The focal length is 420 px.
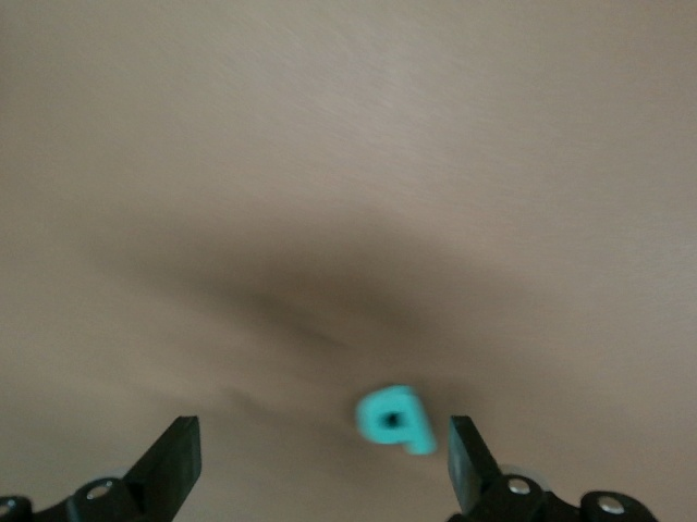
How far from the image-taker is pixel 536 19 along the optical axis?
0.159 m

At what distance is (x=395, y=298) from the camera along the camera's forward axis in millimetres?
180

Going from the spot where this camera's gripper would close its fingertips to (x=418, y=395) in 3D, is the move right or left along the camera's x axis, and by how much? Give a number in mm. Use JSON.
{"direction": "right", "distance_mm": 40}

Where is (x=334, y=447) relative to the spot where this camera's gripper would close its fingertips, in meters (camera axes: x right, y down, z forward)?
(0.002, 0.022, 0.030)

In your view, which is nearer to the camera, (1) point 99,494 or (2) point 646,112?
(1) point 99,494

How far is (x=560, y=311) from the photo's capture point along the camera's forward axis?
0.599 ft

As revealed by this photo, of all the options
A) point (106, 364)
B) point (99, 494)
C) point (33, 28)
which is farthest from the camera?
point (106, 364)

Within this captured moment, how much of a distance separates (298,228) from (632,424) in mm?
177

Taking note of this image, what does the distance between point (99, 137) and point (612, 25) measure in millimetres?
203

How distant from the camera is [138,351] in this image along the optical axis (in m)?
0.183

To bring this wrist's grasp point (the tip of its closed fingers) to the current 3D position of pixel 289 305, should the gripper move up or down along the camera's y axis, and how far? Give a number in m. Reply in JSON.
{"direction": "up", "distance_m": 0.045}

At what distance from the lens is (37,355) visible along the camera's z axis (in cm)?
18.2

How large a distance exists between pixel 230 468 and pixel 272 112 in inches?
6.28

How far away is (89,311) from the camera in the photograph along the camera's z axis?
0.587ft

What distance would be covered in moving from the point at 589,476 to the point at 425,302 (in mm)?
120

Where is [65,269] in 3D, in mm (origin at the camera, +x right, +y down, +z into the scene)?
(-120, 1, 175)

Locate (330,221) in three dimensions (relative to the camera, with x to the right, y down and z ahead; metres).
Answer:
(-0.009, -0.018, 0.173)

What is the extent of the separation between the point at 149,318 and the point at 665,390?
0.233 m

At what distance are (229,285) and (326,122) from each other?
78 millimetres

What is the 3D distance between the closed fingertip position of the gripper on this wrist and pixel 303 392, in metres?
0.027

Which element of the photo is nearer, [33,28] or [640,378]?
[33,28]

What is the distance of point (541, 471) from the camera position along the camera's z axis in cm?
19.8

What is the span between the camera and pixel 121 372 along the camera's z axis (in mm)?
185

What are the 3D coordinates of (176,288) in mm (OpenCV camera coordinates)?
(-74, 10, 178)

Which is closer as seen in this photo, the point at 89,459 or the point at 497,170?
the point at 497,170

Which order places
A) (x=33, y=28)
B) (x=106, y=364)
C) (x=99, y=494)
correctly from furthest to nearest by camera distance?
(x=106, y=364) > (x=33, y=28) > (x=99, y=494)

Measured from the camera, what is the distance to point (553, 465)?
0.198 meters
